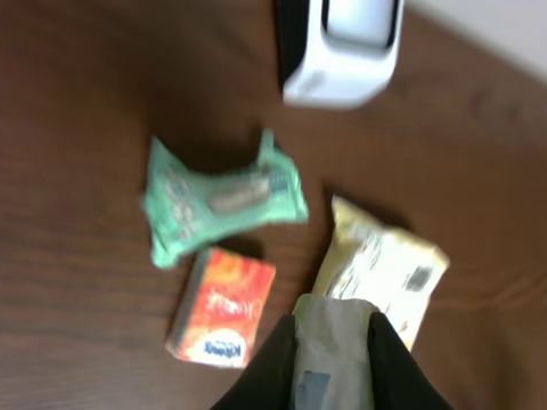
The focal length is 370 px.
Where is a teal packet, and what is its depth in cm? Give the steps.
Location: (201, 206)
Edge pixels: (144, 208), (295, 167)
Span in pixels = sqrt((295 - 144)^2 + (208 - 167)^2) = 156 px
Physical span: about 10.6 cm
Depth = focal length * physical span / span in pixels = 370 * 10.6 / 156 = 25.1 cm
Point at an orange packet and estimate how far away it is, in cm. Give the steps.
Location: (211, 339)
Edge pixels: (204, 363), (237, 255)
Span in pixels = sqrt((237 - 204)^2 + (363 - 255)^2) = 113 px
Physical span: about 7.2 cm
Depth = focal length * physical span / span in pixels = 370 * 7.2 / 113 = 23.6 cm
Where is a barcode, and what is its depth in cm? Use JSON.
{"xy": [421, 275], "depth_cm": 32.5}
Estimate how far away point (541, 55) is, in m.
0.49
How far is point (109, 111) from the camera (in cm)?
24.2
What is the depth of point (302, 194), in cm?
32.2
